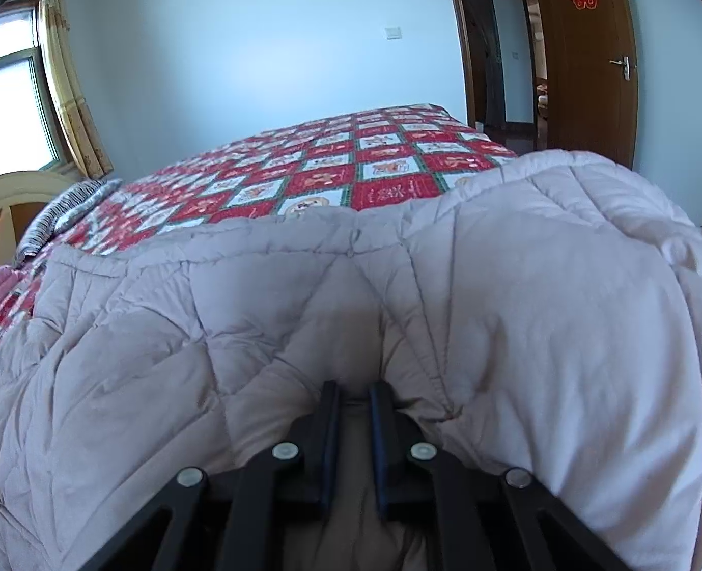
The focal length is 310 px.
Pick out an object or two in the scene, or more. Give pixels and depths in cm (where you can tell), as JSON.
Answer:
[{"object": "open wooden door", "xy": [585, 61]}, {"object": "large pale pink-grey quilted garment", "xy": [413, 312], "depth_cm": 12.3}, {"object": "striped pillow", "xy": [67, 206]}, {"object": "yellow curtain", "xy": [67, 83]}, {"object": "cream headboard", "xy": [10, 194]}]

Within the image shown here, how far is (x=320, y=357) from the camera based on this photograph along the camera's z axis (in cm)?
11.8

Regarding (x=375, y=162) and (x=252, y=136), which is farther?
(x=252, y=136)

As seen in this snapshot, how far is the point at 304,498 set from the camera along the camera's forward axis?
0.057 m

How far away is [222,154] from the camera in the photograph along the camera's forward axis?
2.990 feet

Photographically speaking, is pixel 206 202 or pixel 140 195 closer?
pixel 206 202

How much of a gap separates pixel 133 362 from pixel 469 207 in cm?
18.1

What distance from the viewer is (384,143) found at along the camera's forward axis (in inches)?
20.87

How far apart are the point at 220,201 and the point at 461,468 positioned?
0.469 metres

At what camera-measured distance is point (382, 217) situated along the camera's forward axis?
16.1 cm

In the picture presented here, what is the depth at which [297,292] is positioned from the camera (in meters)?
0.140

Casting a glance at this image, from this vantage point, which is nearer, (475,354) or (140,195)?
(475,354)

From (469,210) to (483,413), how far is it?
0.093 m

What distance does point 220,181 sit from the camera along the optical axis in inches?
21.93

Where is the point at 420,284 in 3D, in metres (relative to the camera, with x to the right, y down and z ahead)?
(0.029, 0.000, 0.129)

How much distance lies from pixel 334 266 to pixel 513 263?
81 millimetres

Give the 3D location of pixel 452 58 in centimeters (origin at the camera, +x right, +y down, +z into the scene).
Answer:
(66.3, -154.3, 160.0)

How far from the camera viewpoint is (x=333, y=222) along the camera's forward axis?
0.165 m
